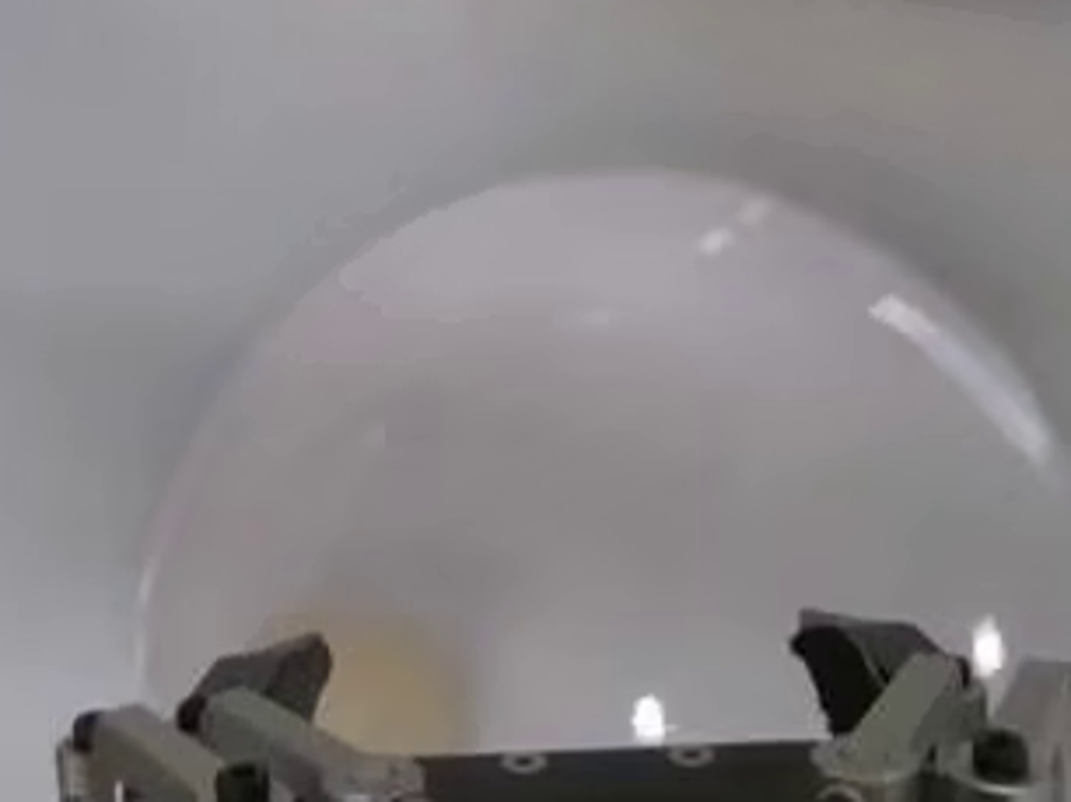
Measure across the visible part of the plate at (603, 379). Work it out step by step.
Actual size ≈ 29.7 cm
Opposite edges: (176, 477), (1053, 440)
Size in the image = sqrt((1053 - 176)^2 + (477 - 440)^2) = 878 px
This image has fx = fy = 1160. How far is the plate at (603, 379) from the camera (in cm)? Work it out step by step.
Distance = focal length * actual size / size in the image = 1160 * 29.7 / 878 = 39.2 cm
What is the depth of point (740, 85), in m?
0.409
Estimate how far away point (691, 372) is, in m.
0.392
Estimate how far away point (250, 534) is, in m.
0.378
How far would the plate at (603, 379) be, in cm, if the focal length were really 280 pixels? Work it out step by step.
Distance = focal length * actual size / size in the image = 280 * 29.7 / 878 = 9.5 cm
